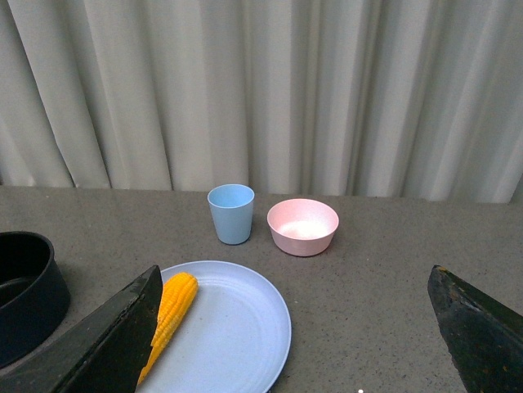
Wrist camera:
what in-plane offset gets the end effector aligned with the corn at column 167, row 314 in the wrist cam view
left by 4.7 inches; down by 9.3 inches
Along the line the hand is pointing, how far ahead of the fingertips does the corn at column 167, row 314 lie?
~7.3 inches
